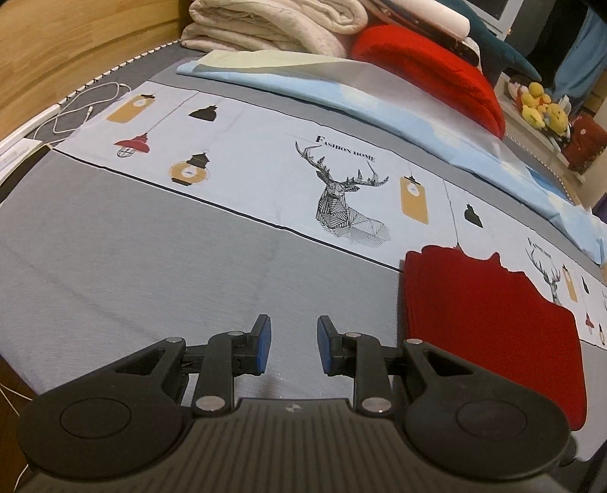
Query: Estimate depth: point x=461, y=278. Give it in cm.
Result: 41 centimetres
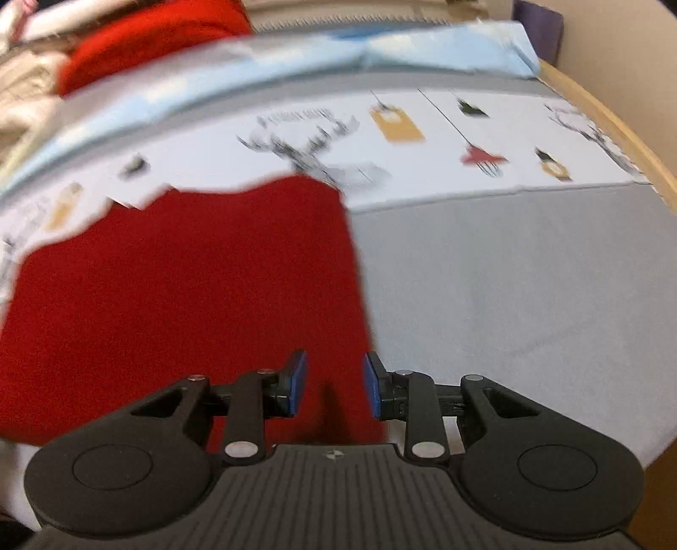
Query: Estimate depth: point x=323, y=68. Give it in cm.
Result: 58 centimetres
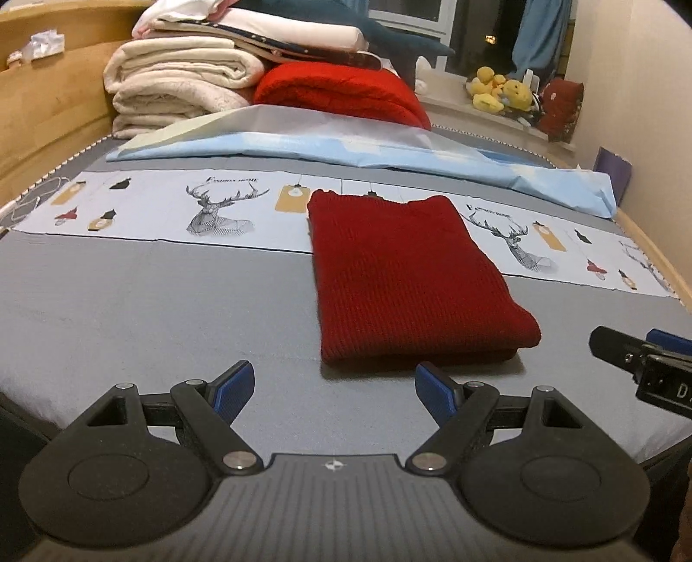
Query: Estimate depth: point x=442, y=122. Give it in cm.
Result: 135 centimetres
